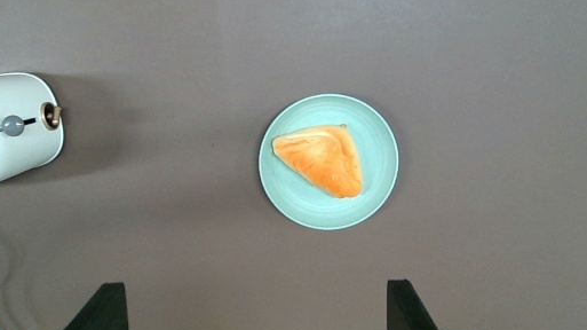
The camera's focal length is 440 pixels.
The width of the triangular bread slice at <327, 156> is 9.7 centimetres.
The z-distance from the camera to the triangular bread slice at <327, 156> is 61.8 centimetres.
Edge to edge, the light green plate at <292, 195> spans 20.1 centimetres.
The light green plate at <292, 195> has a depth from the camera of 65.2 centimetres.
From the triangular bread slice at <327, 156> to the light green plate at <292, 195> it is 8.4 centimetres.
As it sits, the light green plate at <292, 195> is 1.8 centimetres tall.
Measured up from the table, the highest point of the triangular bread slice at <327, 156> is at 3.7 centimetres.
